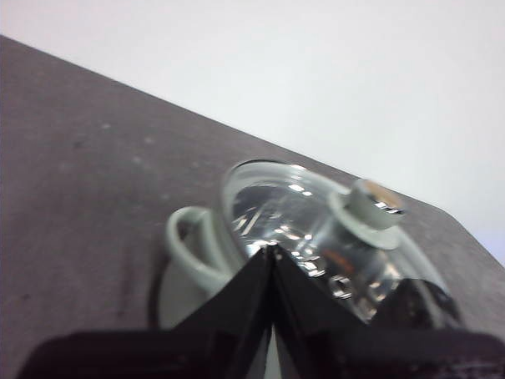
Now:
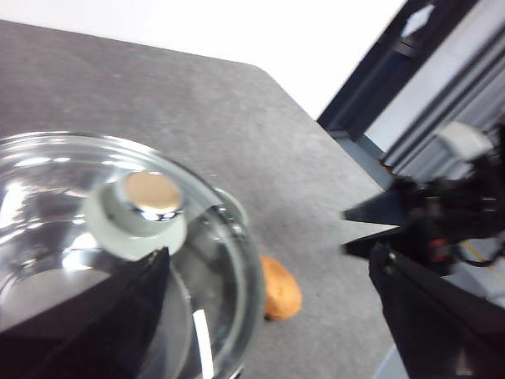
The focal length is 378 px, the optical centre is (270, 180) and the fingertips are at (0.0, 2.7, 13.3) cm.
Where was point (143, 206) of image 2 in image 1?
[377, 199]
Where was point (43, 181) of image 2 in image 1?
[293, 202]
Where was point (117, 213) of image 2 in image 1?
[354, 201]
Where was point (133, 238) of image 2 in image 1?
[365, 225]
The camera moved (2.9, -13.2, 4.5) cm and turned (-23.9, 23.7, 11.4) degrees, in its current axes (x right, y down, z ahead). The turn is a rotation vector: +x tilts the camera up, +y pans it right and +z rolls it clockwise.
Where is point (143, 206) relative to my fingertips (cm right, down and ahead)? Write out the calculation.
In image 1: (377, 199)
Lens distortion: small
Without the rotation = (377, 199) rotated by (23.9, -23.7, -11.4) degrees = (203, 28)
Parallax in y = 28 - 206 = -178 px
Pixels from centre = 28 - 180 = -152 px
Depth = (focal length * move down - pixels from centre * move ahead) / parallax = (378 * (-13.2) - (-152) * 4.5) / (-178) = (-4989.6 - (-684)) / (-178) = -4305.6 / (-178) = 24.2 cm
Right of the camera = (x - centre x) * depth / focal length = (143 - 270) * 24.2 / 378 = -8.1 cm
Down from the camera = (y - centre y) * depth / focal length = (206 - 180) * 24.2 / 378 = 1.7 cm
From the fingertips = (right, down, depth) - fingertips = (-8.1, 1.7, 24.2) - (0.0, 2.7, 13.3) = (-8.1, -1.0, 10.9) cm
If I closed now, would that point be between the fingertips? no
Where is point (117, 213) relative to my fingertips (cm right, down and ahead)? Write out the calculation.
In image 1: (354, 201)
Lens distortion: small
Without the rotation = (354, 201) rotated by (23.9, -23.7, -11.4) degrees = (180, 34)
Parallax in y = 34 - 213 = -179 px
Pixels from centre = 34 - 180 = -146 px
Depth = (focal length * move down - pixels from centre * move ahead) / parallax = (378 * (-13.2) - (-146) * 4.5) / (-179) = (-4989.6 - (-657)) / (-179) = -4332.6 / (-179) = 24.2 cm
Right of the camera = (x - centre x) * depth / focal length = (117 - 270) * 24.2 / 378 = -9.8 cm
Down from the camera = (y - centre y) * depth / focal length = (213 - 180) * 24.2 / 378 = 2.1 cm
From the fingertips = (right, down, depth) - fingertips = (-9.8, 2.1, 24.2) - (0.0, 2.7, 13.3) = (-9.8, -0.6, 10.9) cm
If I closed now, would that point be between the fingertips? no
